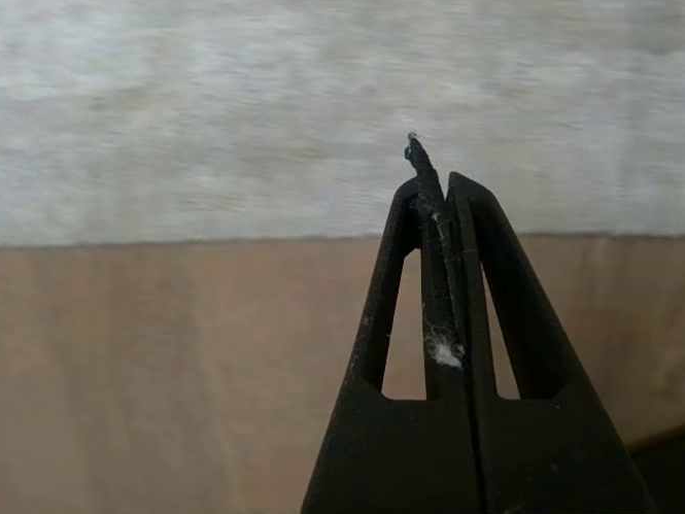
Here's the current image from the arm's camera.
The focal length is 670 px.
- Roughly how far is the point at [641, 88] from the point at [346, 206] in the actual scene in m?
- Estimated: 0.221 m.
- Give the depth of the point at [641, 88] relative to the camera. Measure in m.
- 0.436 m, roughly.
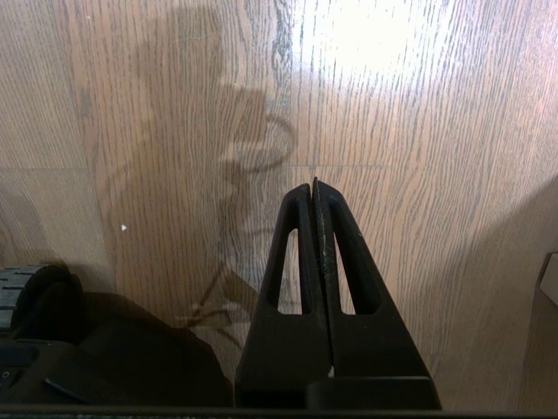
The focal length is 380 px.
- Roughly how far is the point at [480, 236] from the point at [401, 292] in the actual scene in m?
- Estimated: 0.134 m.
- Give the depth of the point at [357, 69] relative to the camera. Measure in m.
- 0.423 m, roughly.
